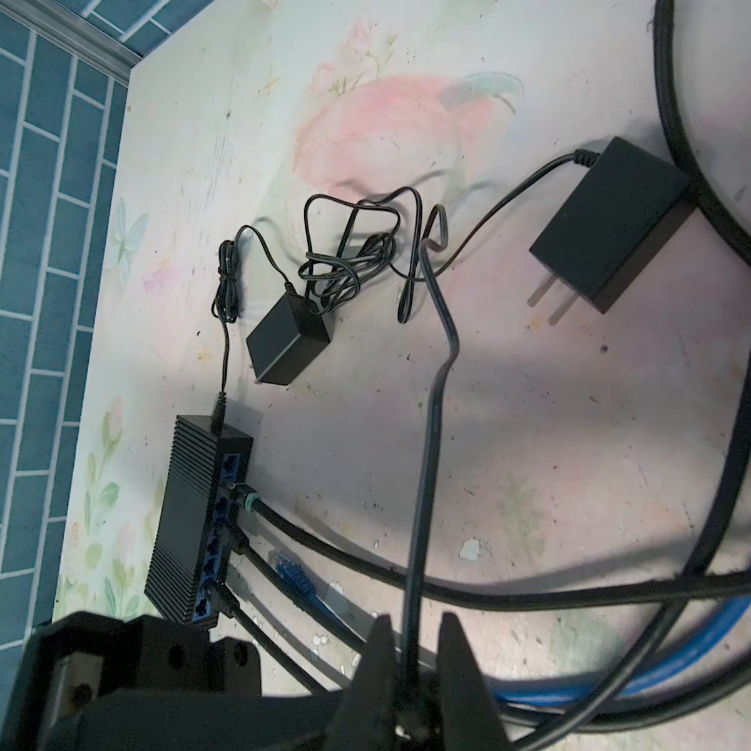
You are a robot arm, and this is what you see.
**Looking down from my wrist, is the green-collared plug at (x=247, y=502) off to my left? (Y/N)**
Y.

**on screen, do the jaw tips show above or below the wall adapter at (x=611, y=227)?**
The jaw tips appear below the wall adapter at (x=611, y=227) in the image.

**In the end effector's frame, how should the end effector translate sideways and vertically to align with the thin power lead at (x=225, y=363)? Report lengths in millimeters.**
Aligning the claw with the thin power lead at (x=225, y=363) in gripper coordinates takes 138 mm to the left and 39 mm down.

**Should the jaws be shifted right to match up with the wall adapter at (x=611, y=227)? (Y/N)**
Y.

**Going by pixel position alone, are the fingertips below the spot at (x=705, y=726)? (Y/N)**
N.

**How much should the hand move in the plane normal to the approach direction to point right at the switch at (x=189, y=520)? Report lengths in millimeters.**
To center the switch at (x=189, y=520) on the tool axis, the gripper moves 161 mm to the left and 132 mm down.

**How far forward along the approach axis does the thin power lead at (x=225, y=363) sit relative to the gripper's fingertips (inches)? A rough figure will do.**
That'd be 9 in.

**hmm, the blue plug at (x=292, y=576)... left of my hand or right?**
The blue plug at (x=292, y=576)? left.

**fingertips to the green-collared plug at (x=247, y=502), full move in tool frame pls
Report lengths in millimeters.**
Go 108 mm to the left, 104 mm down and 165 mm forward.

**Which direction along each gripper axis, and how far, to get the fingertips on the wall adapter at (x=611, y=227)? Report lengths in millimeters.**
In the end effector's own frame, reaching the wall adapter at (x=611, y=227) takes a move of 77 mm to the right, 68 mm up and 103 mm forward.

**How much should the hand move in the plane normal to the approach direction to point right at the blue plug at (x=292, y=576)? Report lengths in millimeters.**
In the gripper's frame, pointing the fingers straight at the blue plug at (x=292, y=576) calls for a shift of 72 mm to the left and 129 mm down.

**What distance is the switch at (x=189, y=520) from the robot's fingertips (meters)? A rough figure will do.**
Approximately 0.28 m.

